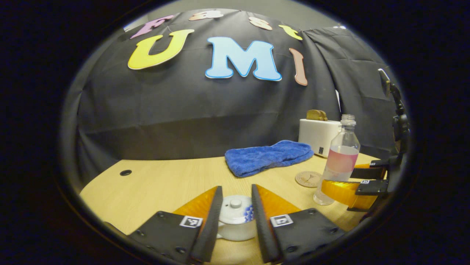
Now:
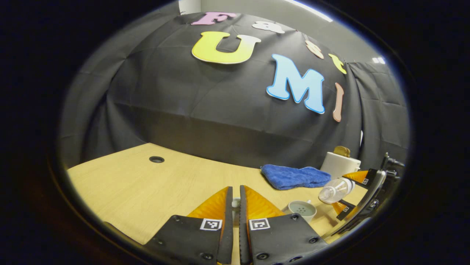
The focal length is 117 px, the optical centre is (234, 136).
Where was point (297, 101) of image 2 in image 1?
[244, 74]
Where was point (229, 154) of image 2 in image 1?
[188, 149]
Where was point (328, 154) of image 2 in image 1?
[301, 121]
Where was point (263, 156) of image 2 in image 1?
[225, 142]
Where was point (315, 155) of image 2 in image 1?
[287, 125]
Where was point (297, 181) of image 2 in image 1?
[263, 162]
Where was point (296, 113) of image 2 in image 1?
[247, 88]
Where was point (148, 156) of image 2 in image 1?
[119, 172]
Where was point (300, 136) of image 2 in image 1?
[259, 111]
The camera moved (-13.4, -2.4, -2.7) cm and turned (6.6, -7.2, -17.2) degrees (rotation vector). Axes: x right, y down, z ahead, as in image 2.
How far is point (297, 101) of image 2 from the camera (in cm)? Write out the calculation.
Same point in image 1: (244, 74)
Lens distortion: too large to triangulate
Depth by eye ≈ 52.1 cm
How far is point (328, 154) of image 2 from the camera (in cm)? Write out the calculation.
Same point in image 1: (301, 121)
Lens distortion: too large to triangulate
Depth by eye ≈ 53.2 cm
